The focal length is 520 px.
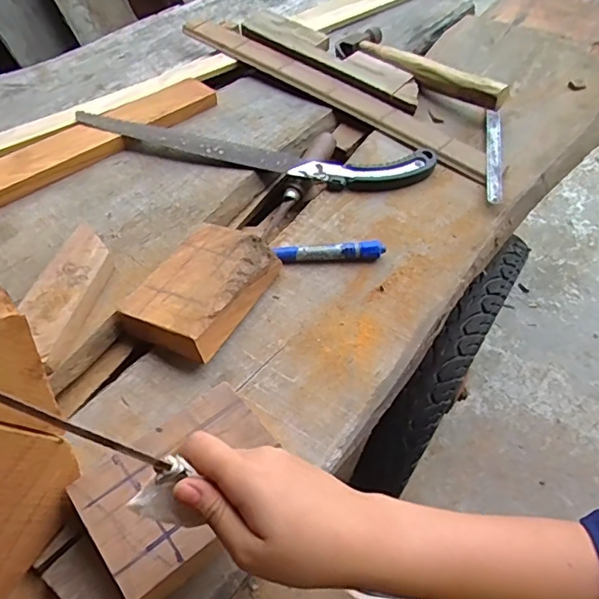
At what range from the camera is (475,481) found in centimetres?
114.6

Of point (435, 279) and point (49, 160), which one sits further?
point (49, 160)

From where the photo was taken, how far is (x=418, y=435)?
0.70 m

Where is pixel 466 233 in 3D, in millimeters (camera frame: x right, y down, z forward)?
(208, -83, 654)

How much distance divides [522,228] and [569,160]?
2.724 feet

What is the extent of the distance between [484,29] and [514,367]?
774 mm

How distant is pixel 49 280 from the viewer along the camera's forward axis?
0.54 metres

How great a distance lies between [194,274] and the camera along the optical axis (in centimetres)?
55.0

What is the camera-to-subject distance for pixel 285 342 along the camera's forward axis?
0.55 metres

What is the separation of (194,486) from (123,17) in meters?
1.37

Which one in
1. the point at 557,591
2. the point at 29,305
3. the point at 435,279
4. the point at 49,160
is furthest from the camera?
the point at 49,160

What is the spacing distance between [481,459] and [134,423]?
920 mm

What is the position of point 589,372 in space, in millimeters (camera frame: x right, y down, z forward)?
(720, 181, 1304)

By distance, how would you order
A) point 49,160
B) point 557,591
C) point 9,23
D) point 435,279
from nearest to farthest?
point 557,591 < point 435,279 < point 49,160 < point 9,23

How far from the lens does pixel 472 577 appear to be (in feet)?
1.05

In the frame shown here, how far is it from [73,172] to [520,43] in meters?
0.76

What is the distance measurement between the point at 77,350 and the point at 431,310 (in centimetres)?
37.1

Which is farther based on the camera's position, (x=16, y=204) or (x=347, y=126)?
(x=347, y=126)

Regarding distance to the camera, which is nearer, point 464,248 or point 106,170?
point 464,248

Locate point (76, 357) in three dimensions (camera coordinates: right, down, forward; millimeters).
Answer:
(-216, 56, 507)

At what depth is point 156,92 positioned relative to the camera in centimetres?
80.7

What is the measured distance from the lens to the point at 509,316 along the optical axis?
1386 mm

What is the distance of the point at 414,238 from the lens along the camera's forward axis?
2.130 ft
